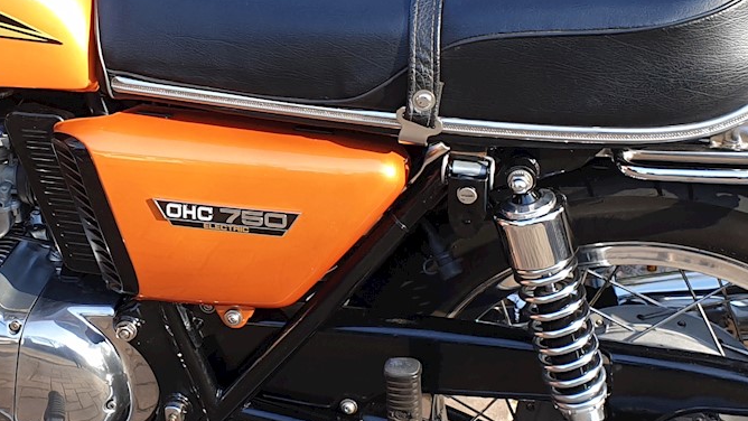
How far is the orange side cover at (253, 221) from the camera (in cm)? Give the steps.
Opposite edges: (55, 138), (407, 180)
Real size ≈ 34.8 cm
Apparent size = sqrt((407 - 55)^2 + (180 - 138)^2) = 354 px
Focal length ≈ 1610 px
Distance = focal length * real size / apparent size = 1610 * 34.8 / 354 = 158.3 cm
